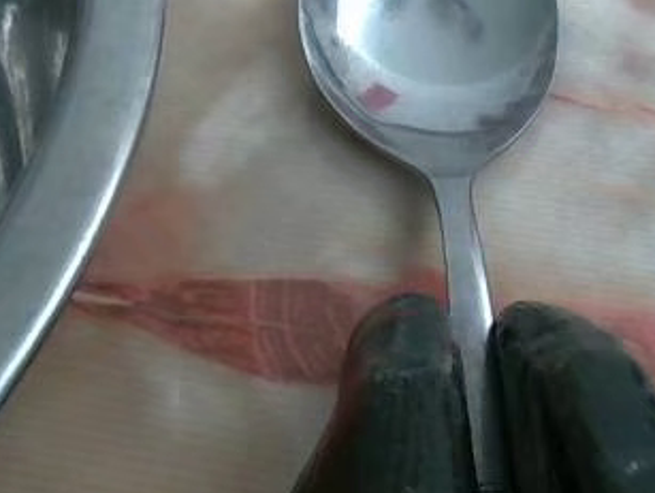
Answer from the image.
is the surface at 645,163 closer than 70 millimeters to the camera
no
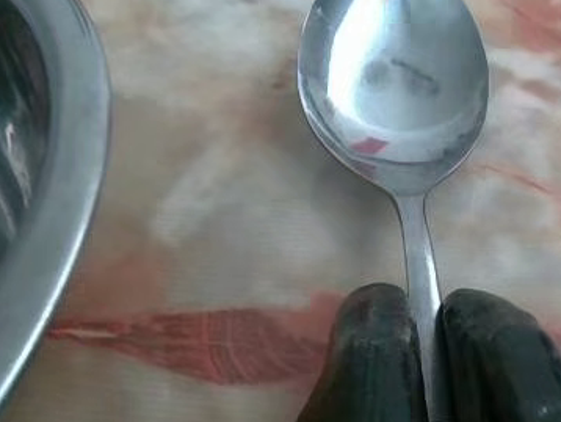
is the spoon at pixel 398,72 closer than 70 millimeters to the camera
no
